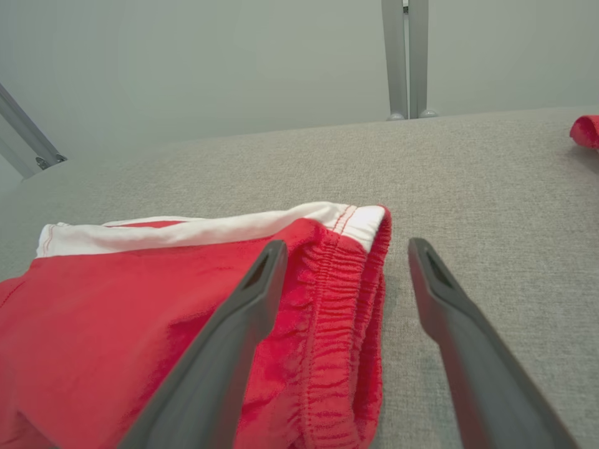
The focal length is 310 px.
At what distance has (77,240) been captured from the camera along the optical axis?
0.850ft

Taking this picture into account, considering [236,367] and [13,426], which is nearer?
[236,367]

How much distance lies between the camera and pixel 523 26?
45.2cm

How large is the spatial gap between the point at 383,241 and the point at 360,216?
0.021 m

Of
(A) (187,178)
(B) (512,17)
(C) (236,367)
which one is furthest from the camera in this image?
(B) (512,17)

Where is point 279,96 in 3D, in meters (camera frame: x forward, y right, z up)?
(0.661, -0.040, 0.269)

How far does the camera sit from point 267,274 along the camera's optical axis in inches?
3.70

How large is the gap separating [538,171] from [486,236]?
0.284ft

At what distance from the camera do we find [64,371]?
15.3 centimetres

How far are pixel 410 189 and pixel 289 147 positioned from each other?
0.534 feet

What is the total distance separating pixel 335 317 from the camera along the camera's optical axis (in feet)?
0.395

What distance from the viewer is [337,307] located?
12.2 centimetres

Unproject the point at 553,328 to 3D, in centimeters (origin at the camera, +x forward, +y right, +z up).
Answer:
(13.8, 12.5, -5.2)

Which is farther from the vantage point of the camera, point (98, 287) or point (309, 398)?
point (98, 287)

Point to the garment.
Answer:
(123, 312)

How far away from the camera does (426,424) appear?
0.424 ft

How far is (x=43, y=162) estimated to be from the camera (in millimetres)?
925

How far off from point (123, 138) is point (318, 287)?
907mm
